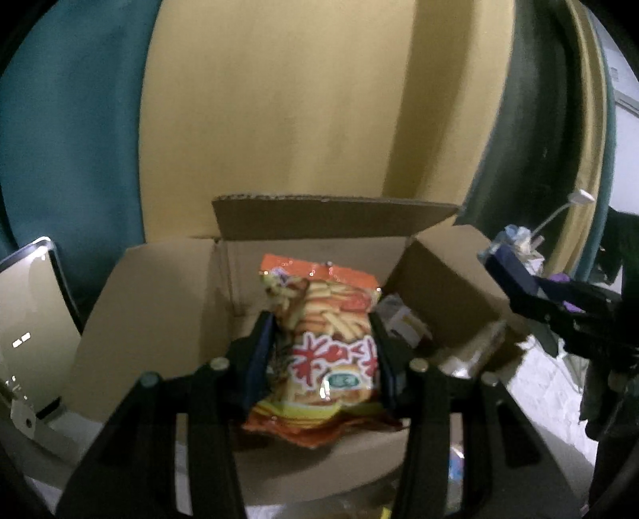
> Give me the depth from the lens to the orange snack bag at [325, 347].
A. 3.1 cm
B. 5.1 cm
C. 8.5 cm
C
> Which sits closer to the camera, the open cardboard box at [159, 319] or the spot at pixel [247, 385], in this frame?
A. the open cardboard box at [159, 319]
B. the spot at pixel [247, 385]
B
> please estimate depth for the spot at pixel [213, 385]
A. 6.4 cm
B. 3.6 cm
A
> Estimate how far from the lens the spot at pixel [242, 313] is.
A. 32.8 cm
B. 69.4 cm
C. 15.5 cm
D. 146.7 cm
A
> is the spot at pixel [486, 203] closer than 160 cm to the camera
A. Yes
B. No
A
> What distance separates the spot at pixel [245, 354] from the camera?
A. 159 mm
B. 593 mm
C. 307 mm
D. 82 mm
D
